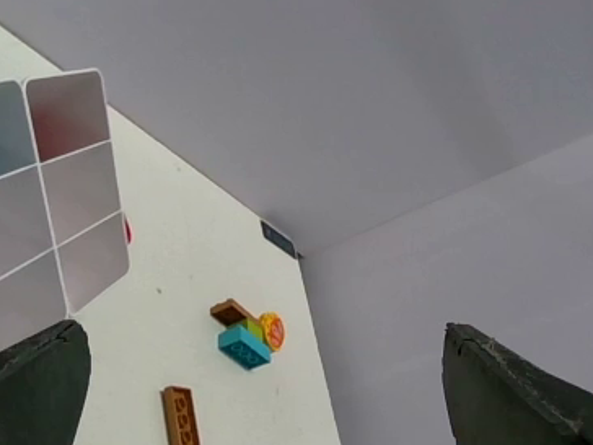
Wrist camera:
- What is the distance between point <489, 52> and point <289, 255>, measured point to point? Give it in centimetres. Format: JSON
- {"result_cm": 43.3}
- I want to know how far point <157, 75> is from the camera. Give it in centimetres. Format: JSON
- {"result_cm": 71.6}
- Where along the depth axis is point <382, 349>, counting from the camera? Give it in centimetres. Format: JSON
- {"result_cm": 100.5}
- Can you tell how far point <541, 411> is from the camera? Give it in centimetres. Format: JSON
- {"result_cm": 9.0}
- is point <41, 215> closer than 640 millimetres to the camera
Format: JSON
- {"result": true}
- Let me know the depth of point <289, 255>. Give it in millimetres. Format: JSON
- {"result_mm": 1041}
